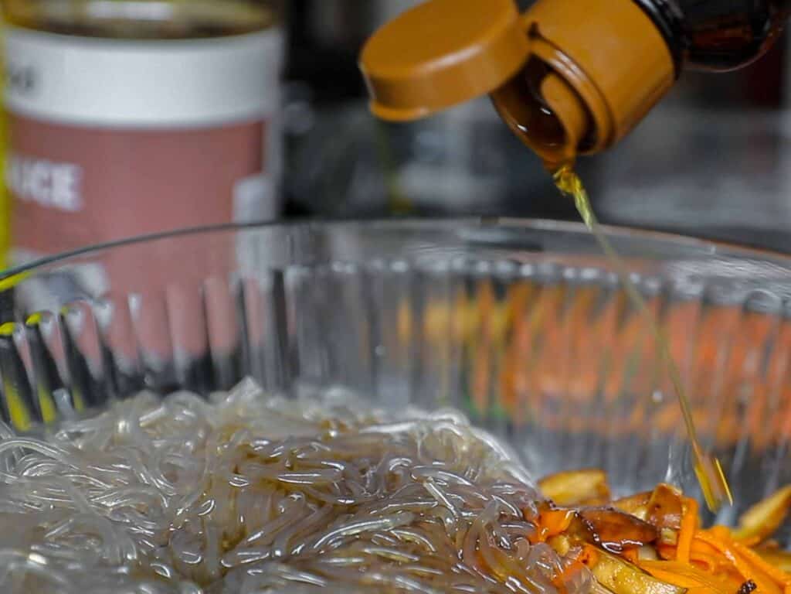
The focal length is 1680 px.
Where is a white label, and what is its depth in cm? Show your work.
Pixel: (142, 80)
Endpoints: (7, 77), (277, 80)
Apparent size = √((277 − 7)² + (80 − 77)²) = 270 px
Real size ≈ 7.8 cm
Depth = focal length × real size / apparent size = 1680 × 7.8 / 270 = 48.5 cm
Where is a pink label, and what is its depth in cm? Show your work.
Pixel: (139, 134)
Endpoints: (8, 156), (276, 113)
Apparent size = √((276 − 8)² + (156 − 113)²) = 271 px
Real size ≈ 7.9 cm
Depth = focal length × real size / apparent size = 1680 × 7.9 / 271 = 49.0 cm
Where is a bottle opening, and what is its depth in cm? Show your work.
Pixel: (544, 113)
Endpoints: (514, 76), (577, 154)
Apparent size = √((577 − 514)² + (154 − 76)²) = 100 px
Real size ≈ 2.1 cm
Depth = focal length × real size / apparent size = 1680 × 2.1 / 100 = 35.3 cm
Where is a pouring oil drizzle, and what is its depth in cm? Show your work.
Pixel: (701, 457)
Endpoints: (566, 165), (728, 502)
Apparent size = √((728 − 566)² + (502 − 165)²) = 374 px
Real size ≈ 8.5 cm
Depth = focal length × real size / apparent size = 1680 × 8.5 / 374 = 38.2 cm
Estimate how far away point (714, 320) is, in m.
0.41
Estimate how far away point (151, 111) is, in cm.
48.1
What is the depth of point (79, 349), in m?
0.39
